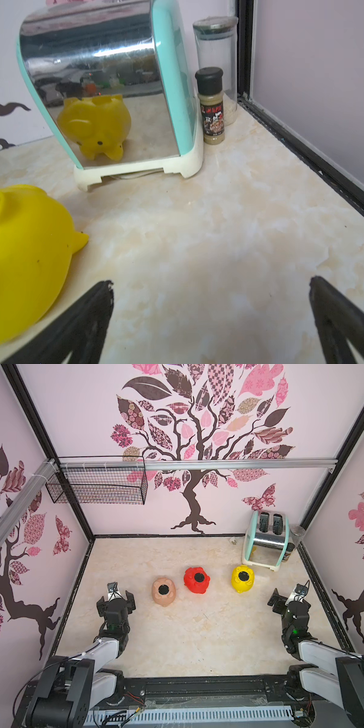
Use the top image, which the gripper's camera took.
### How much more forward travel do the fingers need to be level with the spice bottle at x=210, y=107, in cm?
26.4 cm

